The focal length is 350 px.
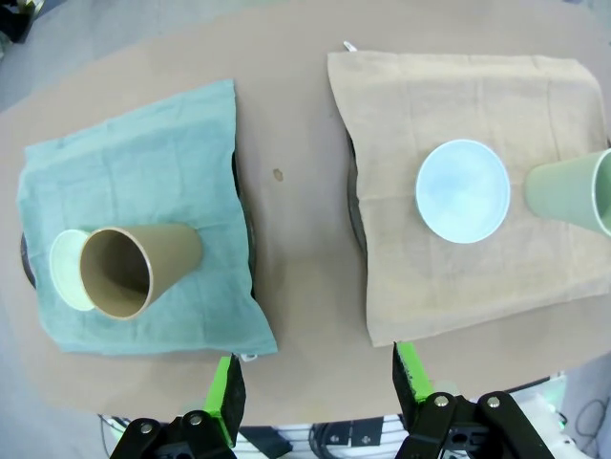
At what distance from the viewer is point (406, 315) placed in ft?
1.28

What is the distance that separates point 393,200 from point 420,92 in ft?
0.44

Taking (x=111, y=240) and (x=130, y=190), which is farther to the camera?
(x=130, y=190)

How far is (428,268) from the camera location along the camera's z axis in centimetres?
37.9

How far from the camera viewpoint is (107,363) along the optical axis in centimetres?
44.9

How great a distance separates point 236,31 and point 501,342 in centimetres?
53.5

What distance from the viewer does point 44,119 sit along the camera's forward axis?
392 millimetres

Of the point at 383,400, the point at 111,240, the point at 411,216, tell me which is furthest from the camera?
the point at 383,400

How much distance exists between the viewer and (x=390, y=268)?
0.39 m

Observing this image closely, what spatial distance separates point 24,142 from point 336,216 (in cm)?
48.1

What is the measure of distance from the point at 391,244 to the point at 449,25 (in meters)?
0.30

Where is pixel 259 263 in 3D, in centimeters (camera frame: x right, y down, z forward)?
(-5.2, 3.3, 43.0)

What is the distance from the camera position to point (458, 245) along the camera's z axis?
371 mm

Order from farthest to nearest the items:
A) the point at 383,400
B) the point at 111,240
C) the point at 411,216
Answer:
the point at 383,400, the point at 411,216, the point at 111,240

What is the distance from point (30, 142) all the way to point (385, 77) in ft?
1.68

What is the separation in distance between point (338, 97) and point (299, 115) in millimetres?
53

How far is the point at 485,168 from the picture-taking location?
0.34 m

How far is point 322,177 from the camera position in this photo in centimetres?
41.6

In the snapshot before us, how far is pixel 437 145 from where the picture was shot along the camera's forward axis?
1.195 feet

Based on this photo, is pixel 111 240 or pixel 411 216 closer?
pixel 111 240

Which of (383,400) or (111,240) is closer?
(111,240)

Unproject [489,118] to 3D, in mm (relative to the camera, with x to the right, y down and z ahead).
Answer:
(224, -141, 355)

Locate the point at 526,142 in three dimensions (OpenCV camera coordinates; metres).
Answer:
(0.276, -0.116, 0.352)
